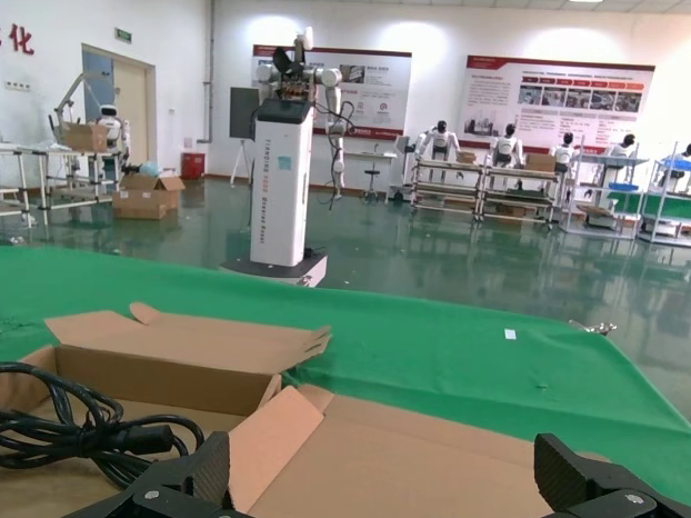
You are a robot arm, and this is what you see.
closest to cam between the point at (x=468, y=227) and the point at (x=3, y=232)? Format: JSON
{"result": "point at (x=3, y=232)"}

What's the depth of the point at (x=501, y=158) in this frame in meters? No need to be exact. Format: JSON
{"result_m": 5.9}

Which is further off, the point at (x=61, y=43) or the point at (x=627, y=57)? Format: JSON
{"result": "point at (x=627, y=57)"}

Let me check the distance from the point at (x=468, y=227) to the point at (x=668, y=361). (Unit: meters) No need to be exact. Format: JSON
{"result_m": 3.2}

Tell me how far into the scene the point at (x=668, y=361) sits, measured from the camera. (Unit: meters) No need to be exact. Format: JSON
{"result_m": 2.4}

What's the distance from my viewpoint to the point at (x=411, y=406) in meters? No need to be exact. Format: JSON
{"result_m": 0.5}

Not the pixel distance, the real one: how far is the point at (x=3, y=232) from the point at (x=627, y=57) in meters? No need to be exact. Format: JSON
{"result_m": 7.5}

